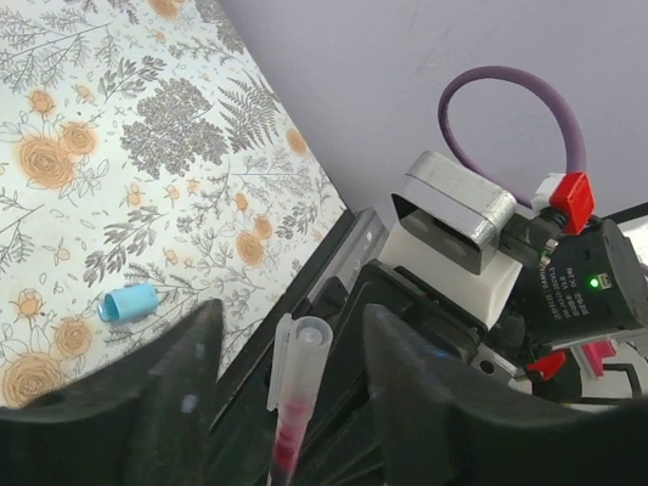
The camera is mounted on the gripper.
Question: Of the spot at pixel (77, 482) and the spot at pixel (439, 389), which sits deeper in the scene? Reply in plain English.
Answer: Of the two, the spot at pixel (77, 482) and the spot at pixel (439, 389), the farther is the spot at pixel (439, 389).

Question: Is the gap between the camera and the spot at pixel (5, 9) smaller than 70 centimetres? (yes/no)
Answer: yes

Question: I'd like the distance from the camera to the spot at pixel (66, 3). Reply in plain English.
Answer: In this image, the depth of the spot at pixel (66, 3) is roughly 43.5 centimetres.

Question: Estimate depth: the spot at pixel (443, 349). Reply in plain English.
Answer: In camera coordinates, the spot at pixel (443, 349) has a depth of 19.5 centimetres.

Question: what's the real distance the spot at pixel (439, 389) to the spot at pixel (66, 3)
Reply in plain English.
Answer: Taking depth into account, the spot at pixel (439, 389) and the spot at pixel (66, 3) are 50.5 centimetres apart.

Question: How far does the camera sit from the spot at pixel (348, 219)? Reply in plain English.
Answer: The z-distance from the camera to the spot at pixel (348, 219) is 72.4 centimetres.

Question: Estimate the camera's range to the spot at pixel (565, 124). Reply in plain English.
Answer: In this image, the depth of the spot at pixel (565, 124) is roughly 21.4 centimetres.

